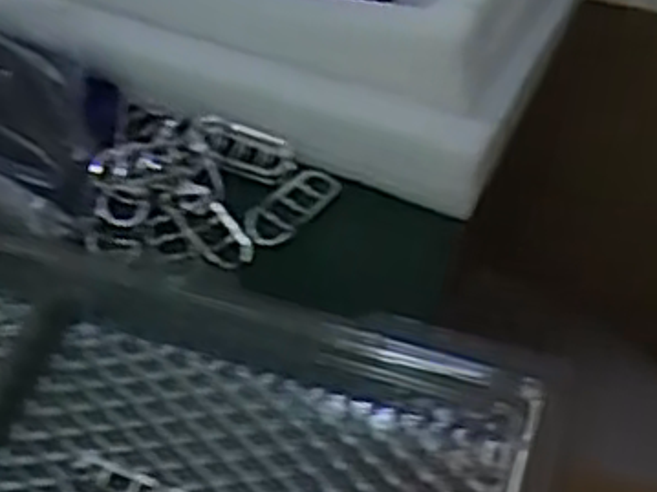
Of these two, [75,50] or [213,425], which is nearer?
[213,425]

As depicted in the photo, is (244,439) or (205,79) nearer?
(244,439)

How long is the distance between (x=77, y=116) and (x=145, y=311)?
0.12 m

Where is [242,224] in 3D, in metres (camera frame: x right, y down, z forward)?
(-0.040, -0.010, 0.523)

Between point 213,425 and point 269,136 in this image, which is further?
point 269,136

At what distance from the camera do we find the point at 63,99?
54.2cm

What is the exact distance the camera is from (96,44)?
563 millimetres

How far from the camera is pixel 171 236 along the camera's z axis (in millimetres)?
516

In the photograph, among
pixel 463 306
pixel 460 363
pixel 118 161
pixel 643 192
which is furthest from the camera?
pixel 463 306

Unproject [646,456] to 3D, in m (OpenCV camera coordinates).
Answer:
(0.388, 0.258, 1.402)

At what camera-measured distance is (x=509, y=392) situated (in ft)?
1.43

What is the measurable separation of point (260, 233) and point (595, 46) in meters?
0.62

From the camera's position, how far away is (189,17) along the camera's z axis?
1.820 feet

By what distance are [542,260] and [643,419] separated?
10.41 inches

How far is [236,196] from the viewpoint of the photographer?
0.54 metres

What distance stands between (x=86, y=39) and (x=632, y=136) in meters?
0.71

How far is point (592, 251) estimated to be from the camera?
49.57 inches

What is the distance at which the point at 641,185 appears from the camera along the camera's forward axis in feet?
3.90

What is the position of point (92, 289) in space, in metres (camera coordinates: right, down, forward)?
(-0.099, 0.018, 0.471)

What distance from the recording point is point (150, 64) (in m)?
0.56

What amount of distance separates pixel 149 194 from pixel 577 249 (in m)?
0.81

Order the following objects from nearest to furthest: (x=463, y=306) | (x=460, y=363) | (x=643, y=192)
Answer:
(x=460, y=363) < (x=643, y=192) < (x=463, y=306)

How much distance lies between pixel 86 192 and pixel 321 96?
0.381 feet
